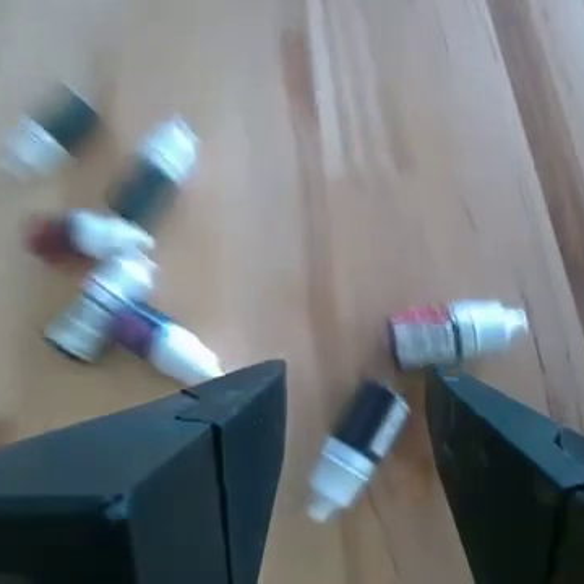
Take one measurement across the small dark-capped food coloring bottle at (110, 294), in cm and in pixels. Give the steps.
Real span ~ 4.8 cm
Edge pixels: (64, 351), (143, 255)
Span in the image = sqrt((143 - 64)**2 + (351 - 255)**2) = 124 px
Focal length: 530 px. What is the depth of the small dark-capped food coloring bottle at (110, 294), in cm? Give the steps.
Depth = focal length * real span / span in the image = 530 * 4.8 / 124 = 20.5 cm
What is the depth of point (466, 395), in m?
0.088
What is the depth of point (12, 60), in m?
0.284
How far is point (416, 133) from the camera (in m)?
0.233
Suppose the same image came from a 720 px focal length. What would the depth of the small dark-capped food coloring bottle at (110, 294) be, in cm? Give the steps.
Depth = focal length * real span / span in the image = 720 * 4.8 / 124 = 27.9 cm
